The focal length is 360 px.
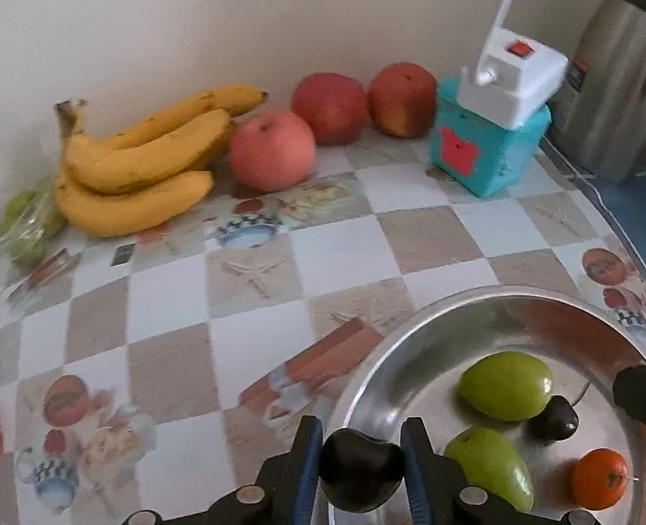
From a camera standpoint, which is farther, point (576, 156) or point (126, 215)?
point (576, 156)

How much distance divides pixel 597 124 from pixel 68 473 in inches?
22.55

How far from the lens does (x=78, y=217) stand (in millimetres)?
277

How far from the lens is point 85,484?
0.553ft

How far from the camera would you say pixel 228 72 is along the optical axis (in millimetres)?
345

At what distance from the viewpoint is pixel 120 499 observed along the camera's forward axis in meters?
0.163

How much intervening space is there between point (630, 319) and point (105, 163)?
0.445m

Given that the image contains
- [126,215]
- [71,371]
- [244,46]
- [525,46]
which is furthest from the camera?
[244,46]

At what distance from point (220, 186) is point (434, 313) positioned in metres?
0.230

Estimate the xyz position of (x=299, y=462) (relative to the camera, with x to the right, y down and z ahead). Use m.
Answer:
(-0.007, 0.051, 0.084)

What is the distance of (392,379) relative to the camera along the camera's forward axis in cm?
18.0

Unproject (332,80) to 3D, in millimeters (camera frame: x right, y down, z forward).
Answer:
(5, -178, 320)

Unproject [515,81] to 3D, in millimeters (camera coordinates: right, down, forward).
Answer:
(114, -121, 185)

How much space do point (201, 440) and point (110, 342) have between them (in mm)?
106

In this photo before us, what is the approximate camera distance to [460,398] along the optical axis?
18.7 cm

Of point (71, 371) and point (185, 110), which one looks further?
point (185, 110)

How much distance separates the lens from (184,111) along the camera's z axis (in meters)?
0.296

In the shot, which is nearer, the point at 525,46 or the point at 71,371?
the point at 525,46

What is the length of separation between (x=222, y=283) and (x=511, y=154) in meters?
0.240

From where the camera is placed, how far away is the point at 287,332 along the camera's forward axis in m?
0.223

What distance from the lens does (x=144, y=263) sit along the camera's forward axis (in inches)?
10.62

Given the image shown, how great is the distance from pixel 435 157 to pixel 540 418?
0.778 feet

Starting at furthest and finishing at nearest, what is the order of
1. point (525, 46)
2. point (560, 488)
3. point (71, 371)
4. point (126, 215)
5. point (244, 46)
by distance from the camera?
point (244, 46) → point (126, 215) → point (71, 371) → point (525, 46) → point (560, 488)
